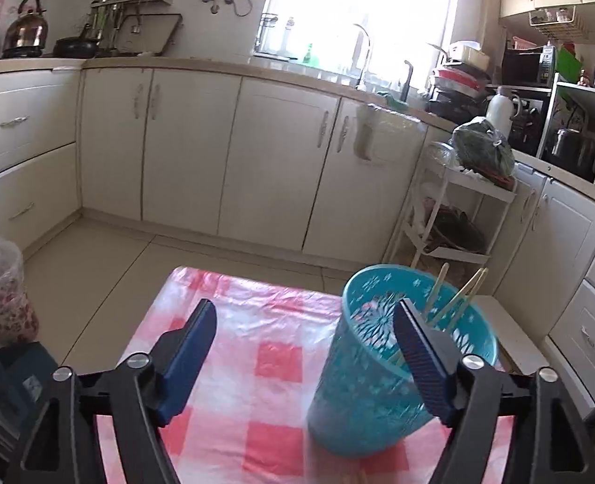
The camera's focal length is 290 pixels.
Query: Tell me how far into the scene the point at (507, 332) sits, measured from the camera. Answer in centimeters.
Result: About 69.8 cm.
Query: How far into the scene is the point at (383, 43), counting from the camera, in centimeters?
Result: Estimated at 132.4 cm.
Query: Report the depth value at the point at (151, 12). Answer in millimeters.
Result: It's 1100 mm away.
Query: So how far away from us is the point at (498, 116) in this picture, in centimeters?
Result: Maybe 98.1 cm.
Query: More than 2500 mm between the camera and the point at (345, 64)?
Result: No.
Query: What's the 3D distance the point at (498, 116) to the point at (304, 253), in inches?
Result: 43.6 in or so.
